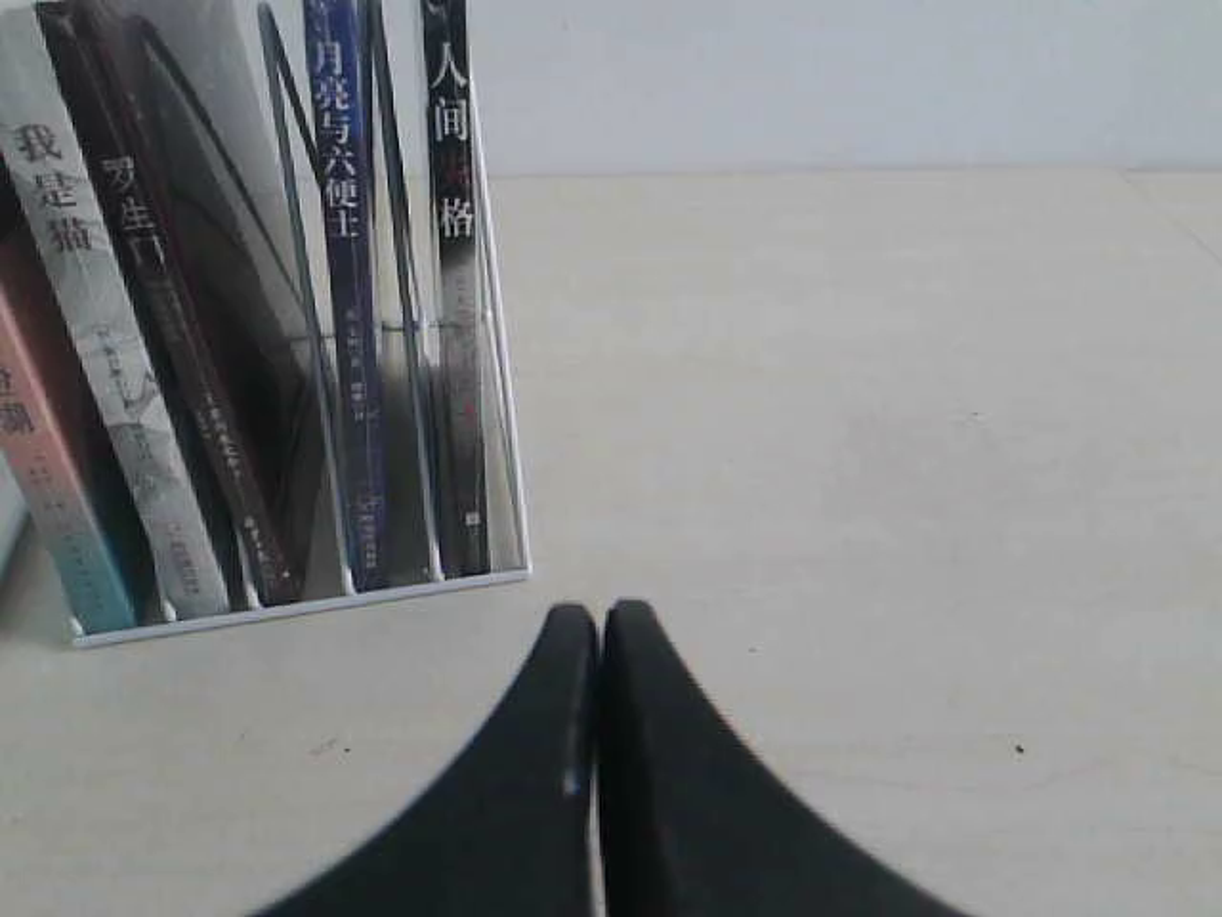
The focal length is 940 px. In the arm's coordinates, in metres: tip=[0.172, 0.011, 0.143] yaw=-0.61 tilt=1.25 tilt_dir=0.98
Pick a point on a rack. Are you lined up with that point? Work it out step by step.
Rack: pixel (306, 608)
Going straight down, the gripper lands: below the image
Offset right in the image ≈ -0.114 m
Offset up in the image ≈ 0.153 m
Image right, in the arm's axes = (cos(yaw), sin(yaw)) = (cos(-0.61), sin(-0.61)) = (0.820, -0.573)
Image up, in the arm's axes = (-sin(yaw), cos(yaw)) = (0.573, 0.820)
Move = offset right × image right + offset up × image up = -0.114 × (0.820, -0.573) + 0.153 × (0.573, 0.820) = (-0.006, 0.191) m
New position = tip + move = (0.172, 0.011) + (-0.006, 0.191) = (0.166, 0.202) m
Length of the move = √((-0.006)² + 0.191²) = 0.191 m
Lined up (within 0.02 m)? 0.191 ≥ 0.02, so no
